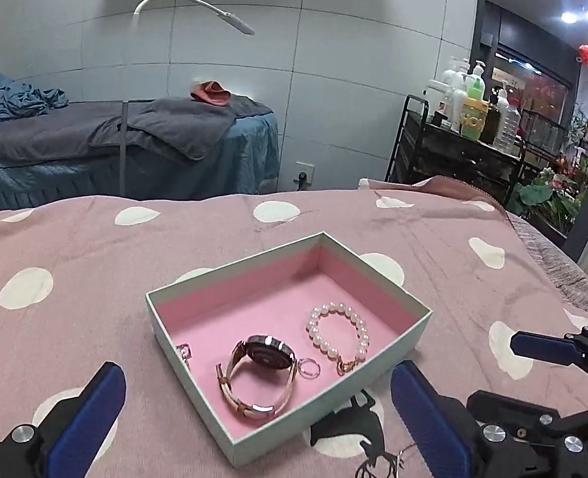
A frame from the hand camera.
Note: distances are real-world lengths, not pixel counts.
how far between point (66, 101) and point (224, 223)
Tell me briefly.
The Euclidean distance from point (66, 101) to point (224, 223) measures 158.5 centimeters.

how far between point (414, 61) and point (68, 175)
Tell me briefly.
The Euclidean distance from point (414, 61) to point (68, 175) measures 136.3 centimeters.

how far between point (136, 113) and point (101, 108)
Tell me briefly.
The Euclidean distance from point (136, 113) to point (101, 108) measures 56.0 centimeters.

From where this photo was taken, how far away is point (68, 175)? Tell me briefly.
Point (68, 175) sits 84.8 centimeters from the camera.

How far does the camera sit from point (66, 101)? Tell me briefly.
Point (66, 101) sits 133.4 centimeters from the camera.

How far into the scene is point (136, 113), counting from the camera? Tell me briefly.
The camera sees point (136, 113) at a depth of 84.8 centimeters.

